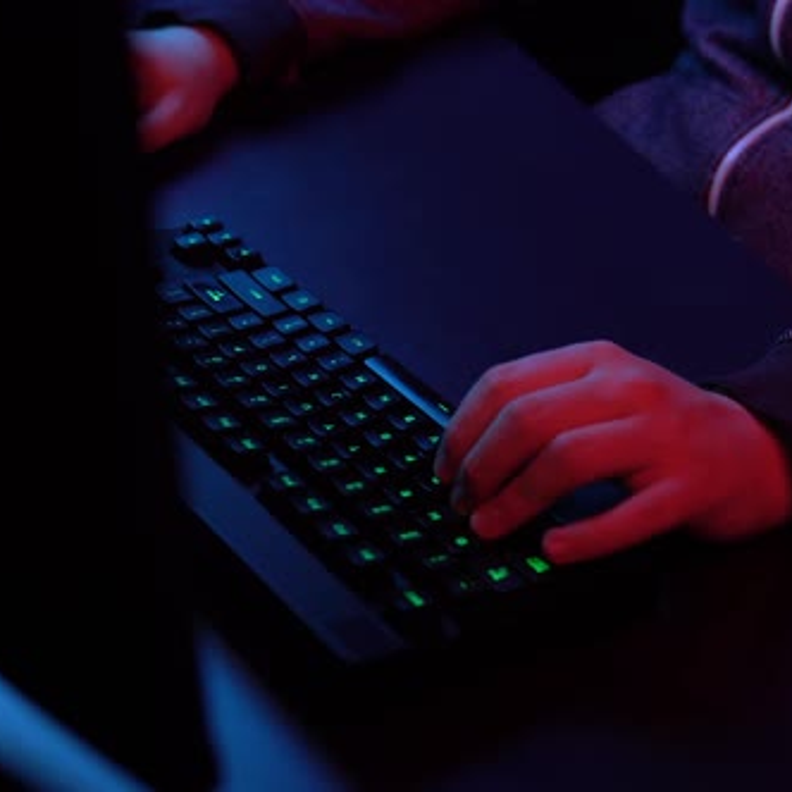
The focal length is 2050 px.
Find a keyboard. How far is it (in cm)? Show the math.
Location: (342, 468)
Edge pixels: (156, 239), (504, 635)
Span in pixels = √((504 − 156)² + (635 − 239)²) = 527 px
True span ≈ 26.0 cm
Depth = focal length × true span ÷ span in pixels = 2050 × 26.0 ÷ 527 = 101.1 cm
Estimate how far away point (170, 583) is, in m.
0.71
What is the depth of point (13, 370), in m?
0.70
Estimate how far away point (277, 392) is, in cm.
106.2
